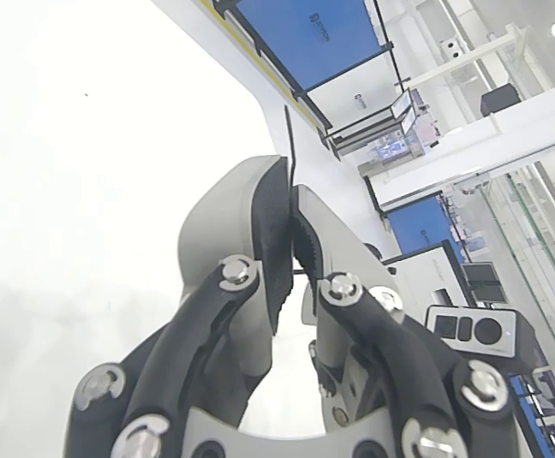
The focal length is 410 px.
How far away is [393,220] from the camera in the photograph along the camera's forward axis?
3.845m

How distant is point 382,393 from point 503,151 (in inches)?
139.66

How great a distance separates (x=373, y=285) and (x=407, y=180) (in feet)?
12.113

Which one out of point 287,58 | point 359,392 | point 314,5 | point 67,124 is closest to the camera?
point 359,392

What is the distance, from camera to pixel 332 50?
3198 mm

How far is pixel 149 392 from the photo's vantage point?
7.4 centimetres

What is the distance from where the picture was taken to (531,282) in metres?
4.595

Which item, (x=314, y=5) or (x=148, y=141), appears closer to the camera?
(x=148, y=141)

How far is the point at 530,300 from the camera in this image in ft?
15.147

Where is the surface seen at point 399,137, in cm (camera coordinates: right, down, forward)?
(124.7, -93.7, 383.8)

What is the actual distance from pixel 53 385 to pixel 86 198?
0.127m

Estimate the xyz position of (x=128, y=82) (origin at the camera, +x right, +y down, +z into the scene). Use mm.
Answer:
(-152, -149, 381)

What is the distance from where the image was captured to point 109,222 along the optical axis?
1.004 feet

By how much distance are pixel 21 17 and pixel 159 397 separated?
33.4 cm

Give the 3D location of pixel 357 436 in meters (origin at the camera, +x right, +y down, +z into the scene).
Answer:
(0.013, 0.034, 0.068)

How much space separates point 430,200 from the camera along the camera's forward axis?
3624mm

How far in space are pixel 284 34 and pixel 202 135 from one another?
2.796 metres

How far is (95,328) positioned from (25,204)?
91 millimetres

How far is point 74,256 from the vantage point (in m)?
0.268

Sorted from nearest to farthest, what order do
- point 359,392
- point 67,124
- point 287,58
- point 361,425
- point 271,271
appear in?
point 361,425, point 359,392, point 271,271, point 67,124, point 287,58

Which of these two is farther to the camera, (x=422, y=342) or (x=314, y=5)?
(x=314, y=5)

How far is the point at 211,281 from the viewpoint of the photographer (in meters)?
0.097

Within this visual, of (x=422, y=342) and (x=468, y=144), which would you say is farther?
(x=468, y=144)
